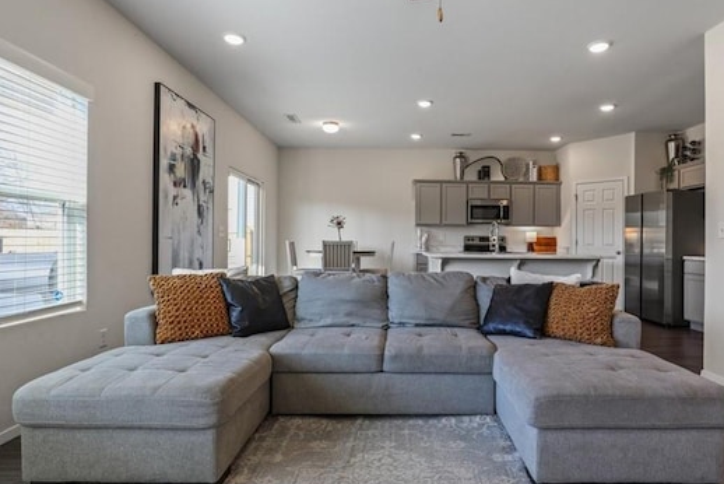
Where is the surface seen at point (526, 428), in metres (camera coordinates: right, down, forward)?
(0.74, 0.84, 1.81)

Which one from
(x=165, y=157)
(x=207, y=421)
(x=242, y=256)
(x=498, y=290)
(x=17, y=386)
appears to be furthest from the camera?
(x=242, y=256)

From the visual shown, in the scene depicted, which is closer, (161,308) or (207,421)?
(207,421)

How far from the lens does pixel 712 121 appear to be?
9.91 ft

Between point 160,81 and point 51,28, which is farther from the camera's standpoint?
point 160,81

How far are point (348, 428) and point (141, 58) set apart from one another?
3155 mm

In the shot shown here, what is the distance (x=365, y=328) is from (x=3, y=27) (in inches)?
103

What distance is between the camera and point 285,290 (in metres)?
3.22

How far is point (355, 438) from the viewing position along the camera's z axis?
2.25m

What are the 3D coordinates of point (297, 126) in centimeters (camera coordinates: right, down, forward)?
(-92, -166, 602)

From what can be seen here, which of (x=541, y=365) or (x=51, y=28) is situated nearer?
(x=541, y=365)

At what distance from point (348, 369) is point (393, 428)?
41 centimetres

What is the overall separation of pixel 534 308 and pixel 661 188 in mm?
4657

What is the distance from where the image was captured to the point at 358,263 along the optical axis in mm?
6142

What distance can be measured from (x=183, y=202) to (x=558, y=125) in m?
4.89

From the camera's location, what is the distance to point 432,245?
729 cm

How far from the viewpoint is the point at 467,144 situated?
694 centimetres

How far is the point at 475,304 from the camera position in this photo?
3.02 meters

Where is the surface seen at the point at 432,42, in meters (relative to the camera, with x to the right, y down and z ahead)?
(0.58, -1.63, 3.34)

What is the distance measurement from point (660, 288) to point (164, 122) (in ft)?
19.2

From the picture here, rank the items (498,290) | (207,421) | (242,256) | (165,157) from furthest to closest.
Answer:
(242,256), (165,157), (498,290), (207,421)

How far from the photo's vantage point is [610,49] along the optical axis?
132 inches

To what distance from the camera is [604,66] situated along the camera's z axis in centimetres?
367
